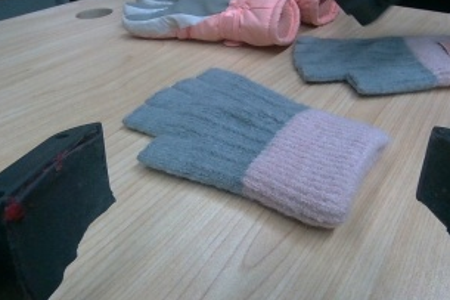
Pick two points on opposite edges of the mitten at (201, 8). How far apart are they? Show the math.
True size ≈ 20.3 cm
Opposite edges: (125, 3), (299, 15)
Size in pixels = √((299 - 125)² + (15 - 3)²) = 174 px
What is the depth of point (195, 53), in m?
0.318
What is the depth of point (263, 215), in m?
0.158
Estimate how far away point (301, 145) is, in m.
0.172
